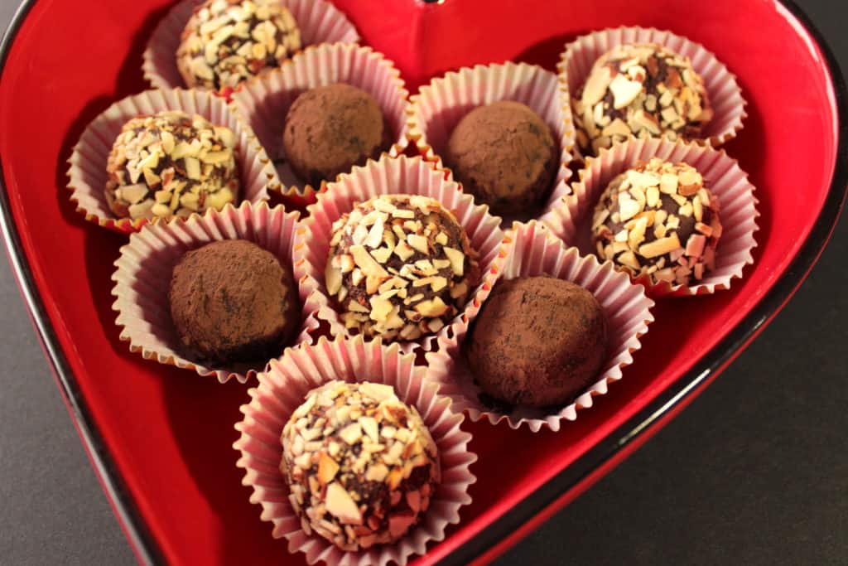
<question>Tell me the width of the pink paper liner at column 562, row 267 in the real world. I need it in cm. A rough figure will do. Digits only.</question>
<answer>4</answer>
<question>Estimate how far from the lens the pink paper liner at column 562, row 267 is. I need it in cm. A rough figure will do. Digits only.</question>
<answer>21</answer>
